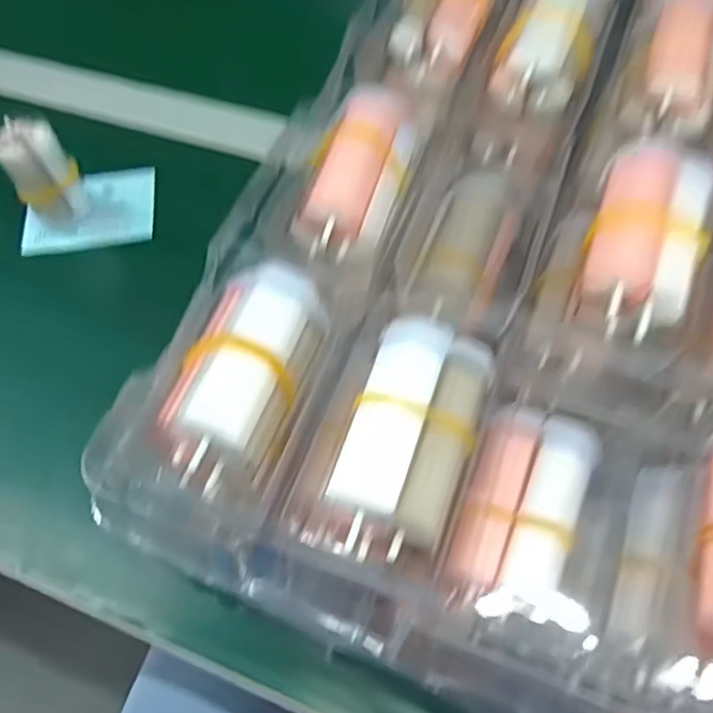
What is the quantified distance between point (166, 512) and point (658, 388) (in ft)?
0.607

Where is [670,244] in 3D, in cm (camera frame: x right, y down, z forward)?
(10.3, -3.7, 22.5)

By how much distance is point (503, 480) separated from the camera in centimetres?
22.1

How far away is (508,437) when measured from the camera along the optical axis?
0.743 feet

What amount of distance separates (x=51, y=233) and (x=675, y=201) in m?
0.359

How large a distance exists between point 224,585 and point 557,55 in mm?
242

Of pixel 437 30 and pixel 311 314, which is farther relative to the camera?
pixel 437 30

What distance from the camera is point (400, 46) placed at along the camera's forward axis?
291mm

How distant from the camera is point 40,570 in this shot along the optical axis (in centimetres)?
30.7

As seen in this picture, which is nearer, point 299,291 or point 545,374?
point 299,291

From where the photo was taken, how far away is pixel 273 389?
0.207 meters

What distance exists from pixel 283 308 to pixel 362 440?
0.172 ft

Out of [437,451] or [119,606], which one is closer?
[437,451]

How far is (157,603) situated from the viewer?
0.313m

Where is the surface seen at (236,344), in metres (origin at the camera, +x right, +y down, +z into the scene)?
(-0.038, -0.004, 0.204)

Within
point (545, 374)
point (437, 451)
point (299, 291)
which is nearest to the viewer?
point (437, 451)

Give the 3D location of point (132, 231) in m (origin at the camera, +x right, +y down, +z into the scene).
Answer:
(-0.144, -0.080, 0.418)

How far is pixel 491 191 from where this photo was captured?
0.930 feet

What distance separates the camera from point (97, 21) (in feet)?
4.723

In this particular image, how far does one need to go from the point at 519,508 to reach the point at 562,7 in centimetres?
21.3

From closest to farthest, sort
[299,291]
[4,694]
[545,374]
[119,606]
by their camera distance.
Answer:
1. [299,291]
2. [545,374]
3. [119,606]
4. [4,694]

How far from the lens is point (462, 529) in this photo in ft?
0.700

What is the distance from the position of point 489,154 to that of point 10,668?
1.119 meters
